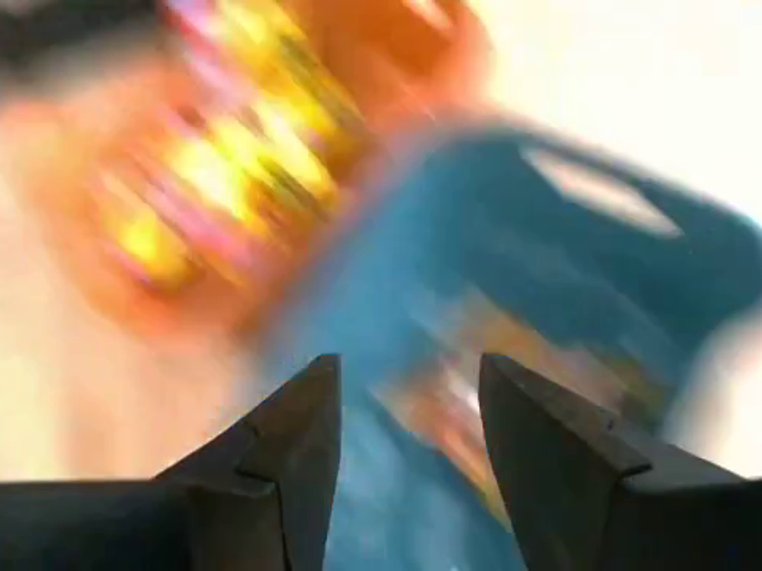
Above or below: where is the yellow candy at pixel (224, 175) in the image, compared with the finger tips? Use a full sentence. The yellow candy at pixel (224, 175) appears above the finger tips in the image.
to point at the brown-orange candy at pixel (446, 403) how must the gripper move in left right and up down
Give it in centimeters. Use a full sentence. Lining the jaws up with the brown-orange candy at pixel (446, 403) requires a translation of 2.7 centimetres to the right and 8.0 centimetres down.
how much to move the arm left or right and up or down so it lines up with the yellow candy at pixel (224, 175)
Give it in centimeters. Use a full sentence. The end effector points straight at the yellow candy at pixel (224, 175) after shifting 9.3 centimetres to the left and 1.1 centimetres up.
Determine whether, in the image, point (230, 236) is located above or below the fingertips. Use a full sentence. In the image, point (230, 236) is above the fingertips.
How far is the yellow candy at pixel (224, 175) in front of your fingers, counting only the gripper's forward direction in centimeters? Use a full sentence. Only counting the approach direction, the yellow candy at pixel (224, 175) is forward of the fingertip plane by 21.0 centimetres.
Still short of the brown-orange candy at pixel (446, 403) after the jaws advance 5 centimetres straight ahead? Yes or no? Yes.
